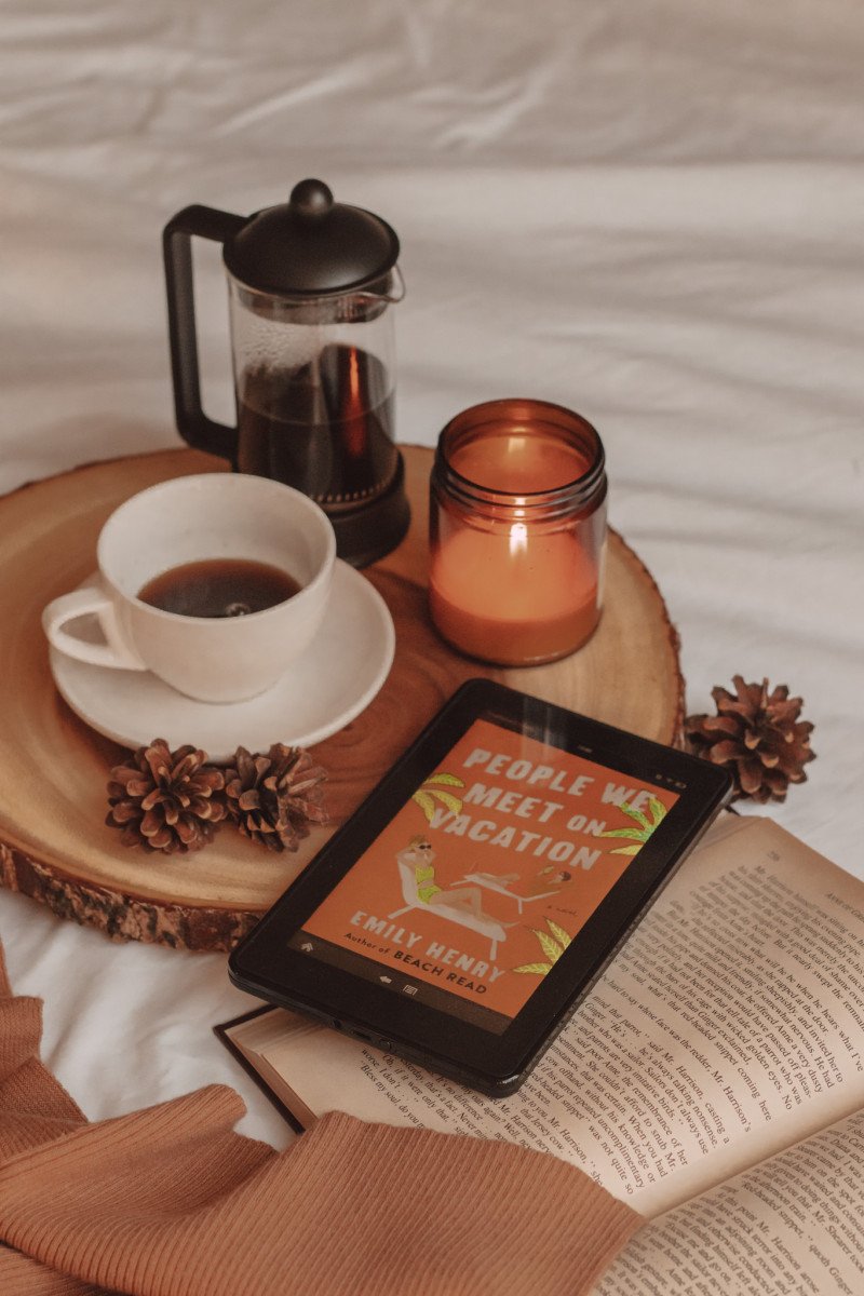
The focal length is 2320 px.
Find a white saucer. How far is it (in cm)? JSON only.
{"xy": [264, 715], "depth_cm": 93.6}
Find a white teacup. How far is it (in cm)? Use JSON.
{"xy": [193, 540], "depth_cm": 95.5}
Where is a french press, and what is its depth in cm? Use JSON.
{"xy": [300, 355], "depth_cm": 98.6}
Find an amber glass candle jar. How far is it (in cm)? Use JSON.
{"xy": [517, 531], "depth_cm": 93.6}
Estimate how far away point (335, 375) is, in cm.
98.8
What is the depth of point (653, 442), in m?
1.156
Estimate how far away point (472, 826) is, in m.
0.895
